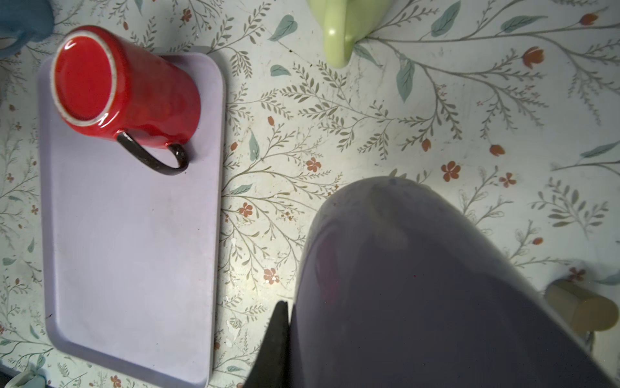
1. Which of the green mug at pixel (341, 16) and the red mug at pixel (119, 92) is at the greater distance from the camera?
the red mug
2. How wide does the hand have to open to take the red mug at pixel (119, 92)? (in centimetres) Round it. Don't use digits.
eight centimetres
